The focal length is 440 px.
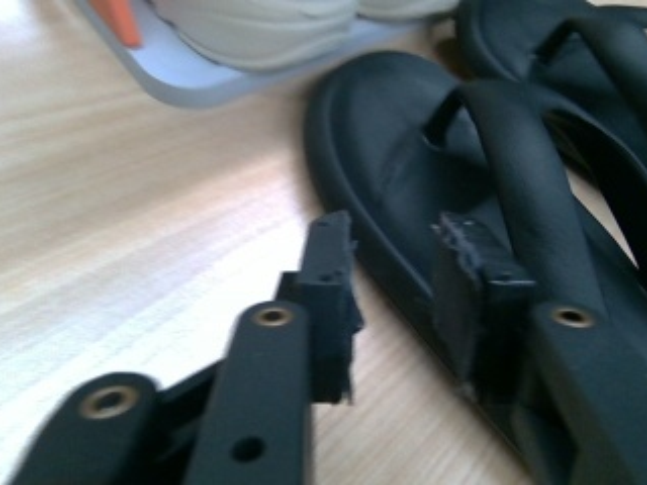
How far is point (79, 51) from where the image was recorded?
0.197 m

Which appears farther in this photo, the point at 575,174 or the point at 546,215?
the point at 575,174

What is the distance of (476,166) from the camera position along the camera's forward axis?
208mm

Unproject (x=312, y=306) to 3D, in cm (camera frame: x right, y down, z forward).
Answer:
(-0.2, 1.1, 7.8)

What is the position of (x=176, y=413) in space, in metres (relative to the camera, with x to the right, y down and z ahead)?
(-0.022, 0.026, 0.068)

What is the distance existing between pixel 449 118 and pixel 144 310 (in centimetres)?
14.8

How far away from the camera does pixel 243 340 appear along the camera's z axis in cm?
6.9

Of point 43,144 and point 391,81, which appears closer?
point 43,144

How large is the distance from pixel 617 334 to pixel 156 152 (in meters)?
0.171

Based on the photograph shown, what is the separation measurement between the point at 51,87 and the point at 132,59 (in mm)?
34

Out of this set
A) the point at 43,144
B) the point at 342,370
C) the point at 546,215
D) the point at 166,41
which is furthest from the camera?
the point at 166,41

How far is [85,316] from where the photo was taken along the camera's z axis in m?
0.148

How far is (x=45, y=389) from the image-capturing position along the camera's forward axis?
13.5 cm

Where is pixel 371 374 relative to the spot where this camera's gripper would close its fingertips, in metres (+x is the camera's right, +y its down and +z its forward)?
(0.001, 0.047, 0.052)

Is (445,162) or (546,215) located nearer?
(546,215)

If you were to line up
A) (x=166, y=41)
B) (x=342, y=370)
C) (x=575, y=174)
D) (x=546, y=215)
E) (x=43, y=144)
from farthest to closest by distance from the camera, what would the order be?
(x=575, y=174) > (x=166, y=41) > (x=43, y=144) > (x=546, y=215) > (x=342, y=370)

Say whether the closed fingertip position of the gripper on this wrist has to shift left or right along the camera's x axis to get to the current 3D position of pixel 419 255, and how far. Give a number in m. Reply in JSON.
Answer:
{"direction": "right", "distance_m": 0.020}

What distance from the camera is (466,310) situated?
83 millimetres

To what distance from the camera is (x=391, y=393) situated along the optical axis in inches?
6.34

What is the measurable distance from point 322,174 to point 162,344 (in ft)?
0.288

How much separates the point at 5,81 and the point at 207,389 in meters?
0.176

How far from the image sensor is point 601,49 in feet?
0.676

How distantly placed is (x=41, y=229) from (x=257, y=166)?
83 mm

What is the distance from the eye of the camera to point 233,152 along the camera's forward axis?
0.193 metres

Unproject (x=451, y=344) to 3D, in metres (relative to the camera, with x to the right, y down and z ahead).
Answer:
(0.027, 0.022, 0.091)

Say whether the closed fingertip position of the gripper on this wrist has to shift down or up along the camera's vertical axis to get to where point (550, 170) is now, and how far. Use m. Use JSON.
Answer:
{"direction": "up", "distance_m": 0.028}

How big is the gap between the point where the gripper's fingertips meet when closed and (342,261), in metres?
0.029
